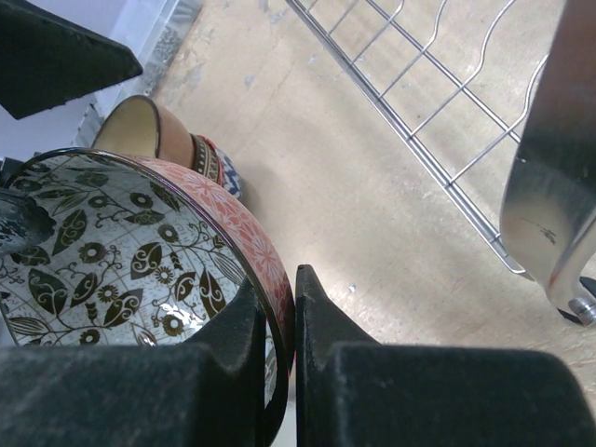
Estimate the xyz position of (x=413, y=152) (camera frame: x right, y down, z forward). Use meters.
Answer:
(0.080, -0.049, 0.284)

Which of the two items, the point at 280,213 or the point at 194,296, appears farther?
the point at 280,213

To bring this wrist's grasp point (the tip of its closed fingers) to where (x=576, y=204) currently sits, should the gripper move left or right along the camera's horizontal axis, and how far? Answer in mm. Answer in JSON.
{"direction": "right", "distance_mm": 54}

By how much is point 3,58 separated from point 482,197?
257 mm

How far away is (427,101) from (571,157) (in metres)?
0.236

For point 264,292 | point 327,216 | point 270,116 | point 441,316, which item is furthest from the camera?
point 270,116

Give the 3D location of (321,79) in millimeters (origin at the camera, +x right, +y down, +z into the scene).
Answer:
(20, -126, 357)

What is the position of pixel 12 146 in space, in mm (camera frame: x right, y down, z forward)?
(-491, -132, 676)

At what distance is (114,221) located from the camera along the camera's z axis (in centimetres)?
15.9

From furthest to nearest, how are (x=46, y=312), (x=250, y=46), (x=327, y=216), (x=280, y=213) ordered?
(x=250, y=46), (x=280, y=213), (x=327, y=216), (x=46, y=312)

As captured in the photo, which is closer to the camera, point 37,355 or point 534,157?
point 37,355

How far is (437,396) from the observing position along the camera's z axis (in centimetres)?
3.2

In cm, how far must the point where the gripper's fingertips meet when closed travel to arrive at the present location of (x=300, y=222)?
19.0

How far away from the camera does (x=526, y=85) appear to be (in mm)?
244

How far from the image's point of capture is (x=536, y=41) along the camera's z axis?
0.808 ft

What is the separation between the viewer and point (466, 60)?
273 millimetres

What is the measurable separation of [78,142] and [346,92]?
57.7 cm

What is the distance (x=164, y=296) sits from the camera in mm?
172

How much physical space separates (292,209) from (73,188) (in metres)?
0.216

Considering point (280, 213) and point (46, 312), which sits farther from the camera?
point (280, 213)

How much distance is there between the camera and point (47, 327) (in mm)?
162

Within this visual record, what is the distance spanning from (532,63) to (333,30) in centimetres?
17.1

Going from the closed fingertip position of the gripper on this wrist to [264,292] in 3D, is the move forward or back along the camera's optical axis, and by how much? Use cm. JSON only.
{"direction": "back", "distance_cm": 4.3}

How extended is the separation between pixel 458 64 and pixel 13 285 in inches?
11.19

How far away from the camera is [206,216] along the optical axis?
0.111 meters

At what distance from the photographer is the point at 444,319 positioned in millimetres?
246

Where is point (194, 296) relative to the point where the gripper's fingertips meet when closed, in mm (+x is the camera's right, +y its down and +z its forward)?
(-38, 13, 20)
